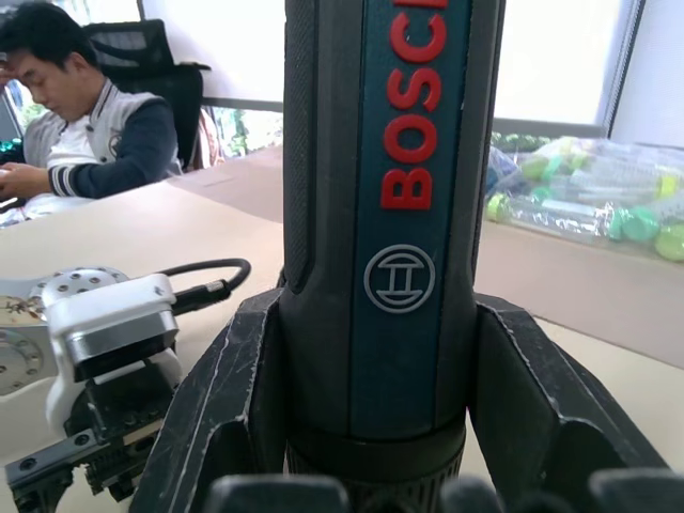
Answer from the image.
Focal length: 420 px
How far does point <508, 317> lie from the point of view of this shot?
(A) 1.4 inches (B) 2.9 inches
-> B
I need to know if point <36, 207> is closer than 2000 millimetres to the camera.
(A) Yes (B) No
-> A
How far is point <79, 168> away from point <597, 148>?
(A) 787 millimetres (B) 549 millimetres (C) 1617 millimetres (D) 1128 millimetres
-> D
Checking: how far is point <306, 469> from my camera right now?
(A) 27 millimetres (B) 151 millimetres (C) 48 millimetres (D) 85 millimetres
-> D
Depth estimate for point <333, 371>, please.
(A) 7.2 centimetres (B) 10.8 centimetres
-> A
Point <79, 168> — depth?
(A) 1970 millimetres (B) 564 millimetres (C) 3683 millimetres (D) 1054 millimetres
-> D
